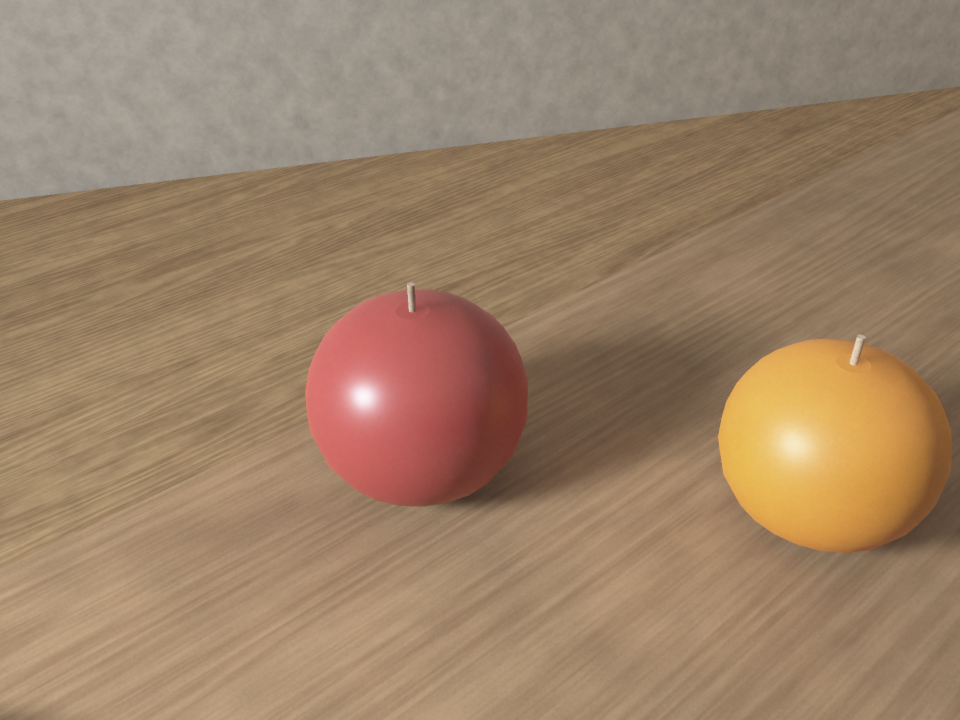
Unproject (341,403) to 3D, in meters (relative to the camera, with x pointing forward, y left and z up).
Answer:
(0.284, 0.045, -0.014)

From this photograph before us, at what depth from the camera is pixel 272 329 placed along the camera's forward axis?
1.923m

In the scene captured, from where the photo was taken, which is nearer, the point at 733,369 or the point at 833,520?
the point at 833,520

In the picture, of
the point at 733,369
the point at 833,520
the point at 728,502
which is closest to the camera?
the point at 833,520

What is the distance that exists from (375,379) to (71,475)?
1.455 metres

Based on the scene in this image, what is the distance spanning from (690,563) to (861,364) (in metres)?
0.087

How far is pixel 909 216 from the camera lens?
1.682ft

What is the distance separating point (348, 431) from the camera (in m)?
0.284

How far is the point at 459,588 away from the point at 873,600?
136mm

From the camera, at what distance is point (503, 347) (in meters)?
0.298

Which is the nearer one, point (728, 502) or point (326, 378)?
point (326, 378)

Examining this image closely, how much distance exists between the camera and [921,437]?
26.5 cm

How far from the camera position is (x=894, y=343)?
0.406 metres

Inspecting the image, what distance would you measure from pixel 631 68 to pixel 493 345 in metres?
2.712

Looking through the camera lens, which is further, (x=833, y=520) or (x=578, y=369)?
(x=578, y=369)

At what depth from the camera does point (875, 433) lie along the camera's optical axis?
0.861ft

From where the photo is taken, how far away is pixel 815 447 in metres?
0.266

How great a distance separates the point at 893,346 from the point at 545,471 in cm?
18.6

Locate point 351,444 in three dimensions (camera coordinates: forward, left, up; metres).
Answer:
(0.285, 0.042, -0.028)

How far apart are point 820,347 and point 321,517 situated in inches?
7.25

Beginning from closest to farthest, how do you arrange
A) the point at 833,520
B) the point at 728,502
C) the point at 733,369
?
1. the point at 833,520
2. the point at 728,502
3. the point at 733,369

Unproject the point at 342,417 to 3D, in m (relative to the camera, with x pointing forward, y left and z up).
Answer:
(0.284, 0.045, -0.019)

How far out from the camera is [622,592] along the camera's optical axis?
0.289 m
